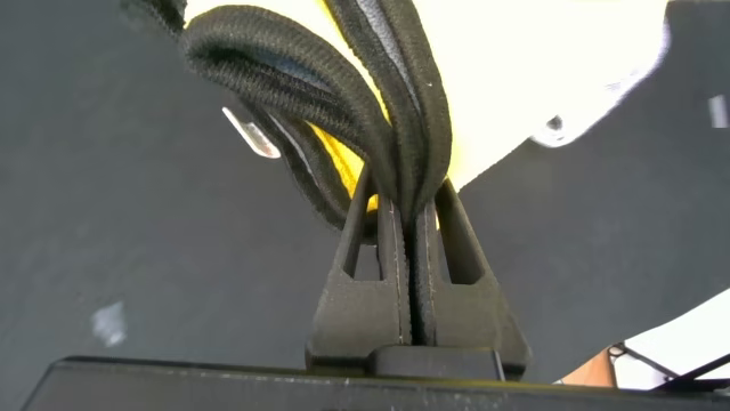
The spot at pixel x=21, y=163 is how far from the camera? Around 23.2 cm
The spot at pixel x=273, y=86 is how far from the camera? Around 10.3 cm
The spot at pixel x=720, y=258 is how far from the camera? Around 35.1 cm
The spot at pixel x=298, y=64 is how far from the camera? Around 9.7 cm
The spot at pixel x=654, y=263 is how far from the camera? Around 33.6 cm
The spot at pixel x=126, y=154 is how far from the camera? Around 24.4 cm
